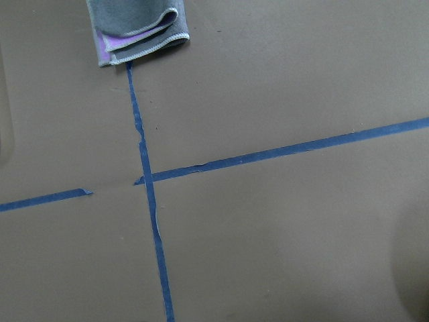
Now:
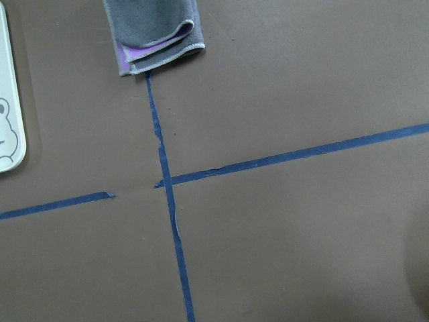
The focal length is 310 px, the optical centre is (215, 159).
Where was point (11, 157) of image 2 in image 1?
out of view
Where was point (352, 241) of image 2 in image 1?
[339, 240]
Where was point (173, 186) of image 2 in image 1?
[154, 183]
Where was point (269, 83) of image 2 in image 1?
[256, 77]
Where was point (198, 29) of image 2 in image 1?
[182, 19]
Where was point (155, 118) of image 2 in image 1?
[136, 111]
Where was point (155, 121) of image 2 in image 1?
[135, 115]
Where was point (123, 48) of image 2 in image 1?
[103, 37]
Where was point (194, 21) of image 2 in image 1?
[178, 10]
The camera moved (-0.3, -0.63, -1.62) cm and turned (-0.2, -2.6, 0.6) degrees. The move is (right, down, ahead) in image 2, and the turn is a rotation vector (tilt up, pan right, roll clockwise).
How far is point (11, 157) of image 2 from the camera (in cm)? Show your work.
Match in image 1: out of view, so can't triangulate
Estimated depth ≈ 44.4 cm
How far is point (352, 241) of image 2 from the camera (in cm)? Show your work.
Match in image 1: (339, 240)
Lens distortion: small
With the camera's turn undone = (339, 240) rotated by (0.2, 2.6, -0.6) degrees = (356, 239)
Shift in x = 356 − 352 = 4 px, too small to triangulate
Estimated depth ≈ 34.5 cm
